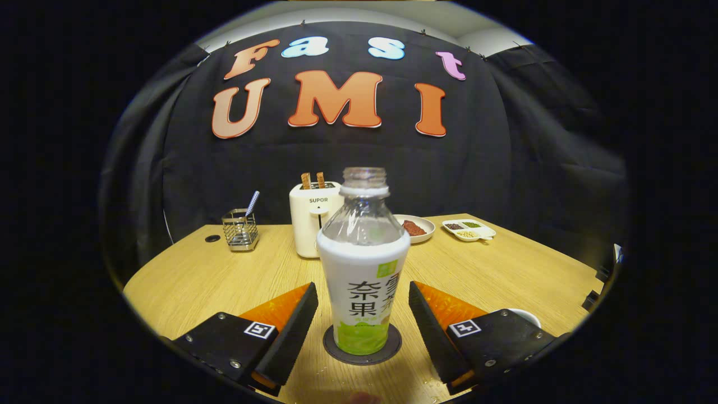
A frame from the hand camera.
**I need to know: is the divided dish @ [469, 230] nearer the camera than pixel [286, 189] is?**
Yes.

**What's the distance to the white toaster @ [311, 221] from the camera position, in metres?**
0.322

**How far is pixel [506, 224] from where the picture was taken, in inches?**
35.2

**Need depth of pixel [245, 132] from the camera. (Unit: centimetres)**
51.5

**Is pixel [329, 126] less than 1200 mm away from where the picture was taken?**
Yes.

